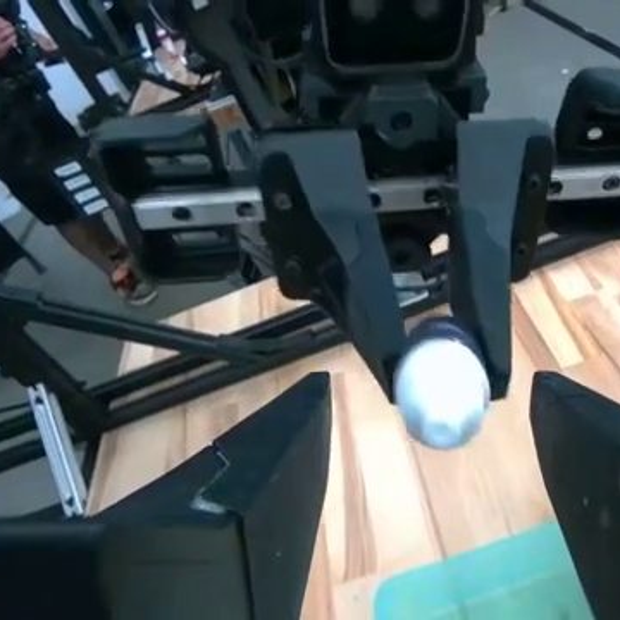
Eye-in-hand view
[request] Please find the distance between the translucent green tray at (x=508, y=579) and the gripper's fingertips.
[reply] Distance is 37.4 cm.
